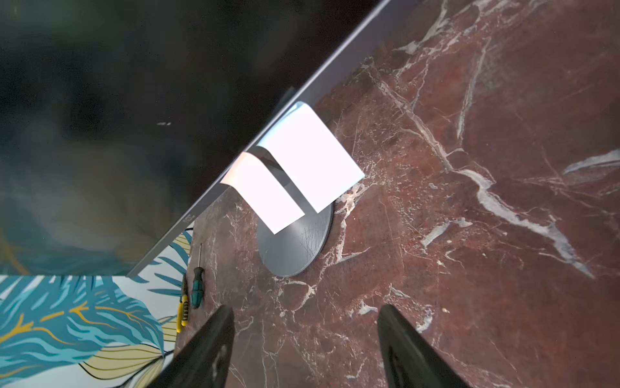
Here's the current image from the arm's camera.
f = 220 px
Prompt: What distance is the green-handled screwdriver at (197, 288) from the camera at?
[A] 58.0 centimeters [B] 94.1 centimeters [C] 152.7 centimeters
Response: A

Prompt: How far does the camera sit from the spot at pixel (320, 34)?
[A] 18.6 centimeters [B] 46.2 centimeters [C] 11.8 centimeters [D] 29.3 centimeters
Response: C

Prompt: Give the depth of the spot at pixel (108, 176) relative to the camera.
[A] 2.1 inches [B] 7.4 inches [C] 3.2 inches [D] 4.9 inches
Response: B

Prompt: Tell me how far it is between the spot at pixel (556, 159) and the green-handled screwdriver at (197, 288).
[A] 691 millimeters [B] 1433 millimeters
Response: A

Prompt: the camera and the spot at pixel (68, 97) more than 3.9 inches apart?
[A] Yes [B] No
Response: A

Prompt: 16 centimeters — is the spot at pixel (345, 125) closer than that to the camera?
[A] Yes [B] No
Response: B

